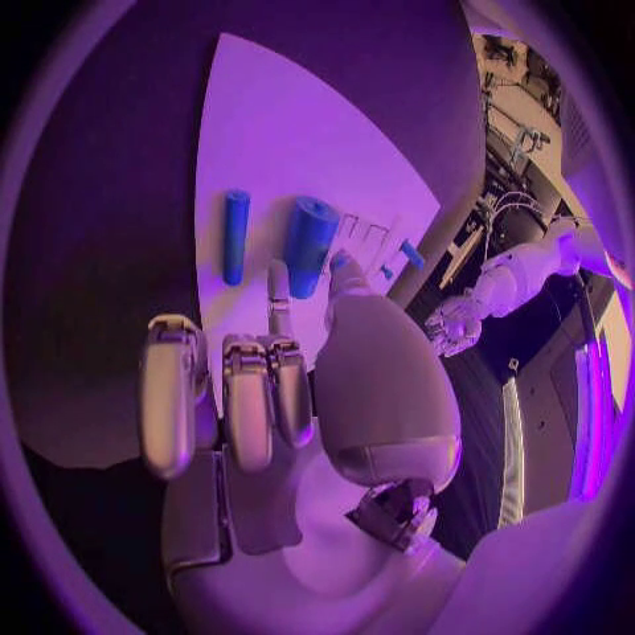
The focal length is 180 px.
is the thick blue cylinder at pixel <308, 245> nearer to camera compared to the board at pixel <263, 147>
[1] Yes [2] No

2

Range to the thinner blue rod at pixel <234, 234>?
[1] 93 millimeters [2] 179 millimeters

1

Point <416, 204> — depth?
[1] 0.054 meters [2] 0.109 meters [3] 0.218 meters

3

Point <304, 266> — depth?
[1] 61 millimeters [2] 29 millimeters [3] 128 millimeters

3

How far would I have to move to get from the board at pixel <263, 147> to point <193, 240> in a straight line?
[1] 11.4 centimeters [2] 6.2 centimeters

2

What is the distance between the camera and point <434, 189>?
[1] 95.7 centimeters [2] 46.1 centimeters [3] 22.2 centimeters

3

